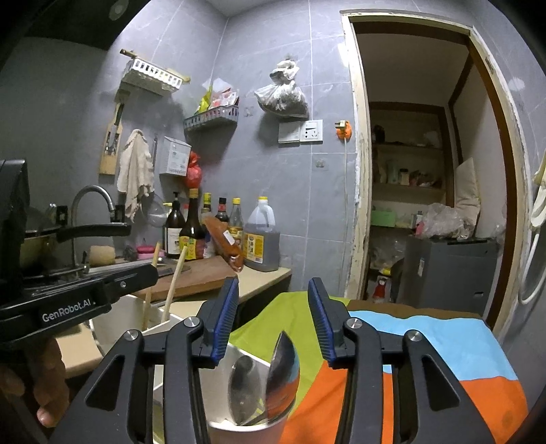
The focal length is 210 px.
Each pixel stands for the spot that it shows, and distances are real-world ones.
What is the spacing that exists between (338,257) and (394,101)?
181.4 cm

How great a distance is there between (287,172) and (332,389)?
0.682m

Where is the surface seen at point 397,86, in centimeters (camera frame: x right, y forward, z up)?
(123.3, 141.2, 137.5)

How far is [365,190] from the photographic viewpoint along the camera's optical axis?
638 millimetres

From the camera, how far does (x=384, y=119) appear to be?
1.639 metres

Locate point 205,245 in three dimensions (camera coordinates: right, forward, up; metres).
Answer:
(-0.236, 0.736, -0.063)

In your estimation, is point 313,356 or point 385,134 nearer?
point 313,356

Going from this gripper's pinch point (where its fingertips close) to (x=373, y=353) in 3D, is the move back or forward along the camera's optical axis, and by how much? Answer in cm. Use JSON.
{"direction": "back", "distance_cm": 7.4}

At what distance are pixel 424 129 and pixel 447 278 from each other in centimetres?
149.9

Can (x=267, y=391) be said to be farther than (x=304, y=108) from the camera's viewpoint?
No

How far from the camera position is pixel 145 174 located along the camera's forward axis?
2.239 ft

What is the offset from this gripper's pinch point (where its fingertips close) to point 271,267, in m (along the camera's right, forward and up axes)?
(-0.001, 0.578, -0.099)

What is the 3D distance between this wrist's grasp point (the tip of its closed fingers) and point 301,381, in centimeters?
17.5

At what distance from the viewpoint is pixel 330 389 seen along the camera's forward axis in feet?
0.612

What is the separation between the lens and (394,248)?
5.318 ft

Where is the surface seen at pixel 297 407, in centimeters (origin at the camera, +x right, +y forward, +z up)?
(2.9, 16.6, -19.7)

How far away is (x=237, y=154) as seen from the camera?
845mm

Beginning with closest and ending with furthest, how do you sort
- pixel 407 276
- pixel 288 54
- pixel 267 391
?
pixel 267 391
pixel 288 54
pixel 407 276

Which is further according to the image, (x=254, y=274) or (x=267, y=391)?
(x=254, y=274)

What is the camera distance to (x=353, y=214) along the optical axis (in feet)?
2.137

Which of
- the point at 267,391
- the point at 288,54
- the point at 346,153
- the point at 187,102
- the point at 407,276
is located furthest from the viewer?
the point at 407,276

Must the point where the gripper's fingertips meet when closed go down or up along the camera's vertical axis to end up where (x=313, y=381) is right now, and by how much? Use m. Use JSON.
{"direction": "down", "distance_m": 0.152}

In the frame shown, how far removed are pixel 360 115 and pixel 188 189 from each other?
787 millimetres

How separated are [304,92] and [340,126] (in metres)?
0.225

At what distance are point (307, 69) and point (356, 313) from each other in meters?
0.876

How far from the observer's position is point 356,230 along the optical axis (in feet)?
2.141

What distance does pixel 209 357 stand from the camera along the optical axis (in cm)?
6.3
